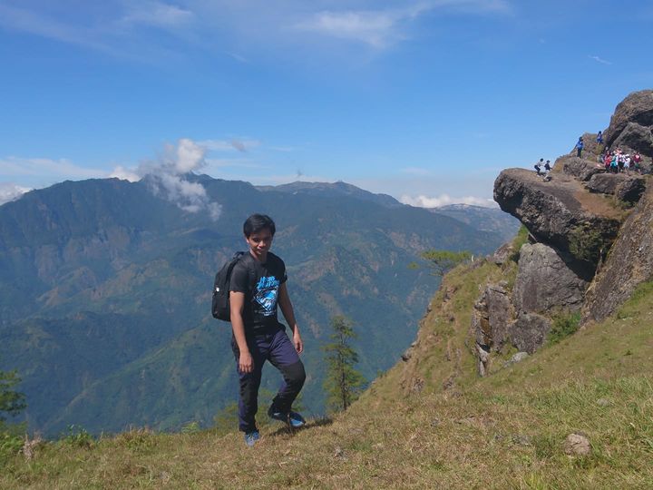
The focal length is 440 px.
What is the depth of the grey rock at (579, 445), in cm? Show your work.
Edges: (565, 444), (590, 444)
Physical size ≈ 26.9 cm
Size in the image = 590 - 565 = 25 px
Distance from the camera = focal length · physical size / size in the image = 440 · 26.9 / 25 = 473.4 cm
